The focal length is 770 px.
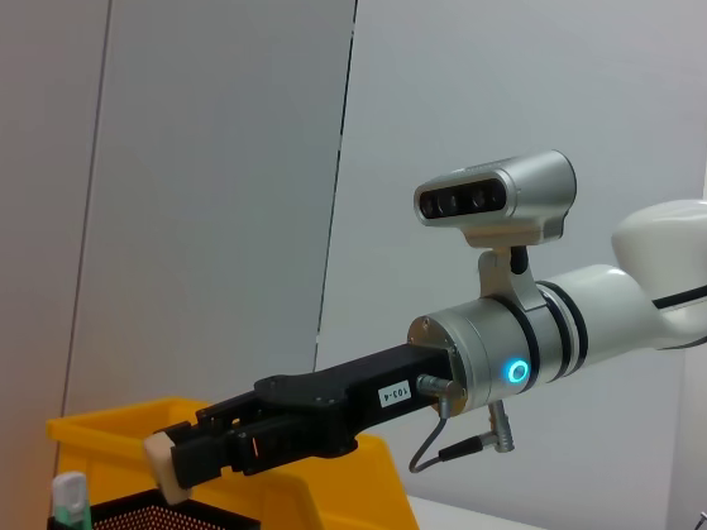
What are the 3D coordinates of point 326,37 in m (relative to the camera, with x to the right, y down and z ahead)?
(-0.030, -0.256, 0.869)

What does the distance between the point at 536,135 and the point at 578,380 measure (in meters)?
0.27

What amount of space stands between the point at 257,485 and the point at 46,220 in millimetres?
235

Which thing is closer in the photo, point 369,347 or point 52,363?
point 52,363

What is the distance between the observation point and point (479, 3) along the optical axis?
87.9 centimetres

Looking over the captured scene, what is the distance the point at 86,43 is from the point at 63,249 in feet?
0.48

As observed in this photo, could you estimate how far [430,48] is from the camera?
89.5 cm

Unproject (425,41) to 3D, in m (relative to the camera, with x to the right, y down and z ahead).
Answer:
(0.083, -0.259, 0.897)

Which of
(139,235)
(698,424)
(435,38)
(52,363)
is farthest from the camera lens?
(698,424)

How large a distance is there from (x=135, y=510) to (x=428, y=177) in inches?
22.65

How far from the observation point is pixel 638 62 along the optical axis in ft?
2.70

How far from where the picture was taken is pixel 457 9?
0.89 metres

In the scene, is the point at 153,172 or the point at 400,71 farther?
the point at 400,71

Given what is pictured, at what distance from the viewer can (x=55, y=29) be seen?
515 millimetres

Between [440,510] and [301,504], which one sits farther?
[440,510]

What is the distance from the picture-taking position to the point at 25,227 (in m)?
0.51

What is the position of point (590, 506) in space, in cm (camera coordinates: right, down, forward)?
(24.8, 25.4, 81.8)

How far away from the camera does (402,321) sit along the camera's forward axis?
89.3 centimetres

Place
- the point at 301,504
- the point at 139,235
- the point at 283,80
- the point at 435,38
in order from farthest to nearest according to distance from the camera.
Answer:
the point at 435,38 > the point at 283,80 > the point at 139,235 > the point at 301,504

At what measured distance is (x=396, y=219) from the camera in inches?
35.43

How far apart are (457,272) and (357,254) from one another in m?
0.12

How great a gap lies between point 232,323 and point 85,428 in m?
0.25

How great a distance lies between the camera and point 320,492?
1.842 ft
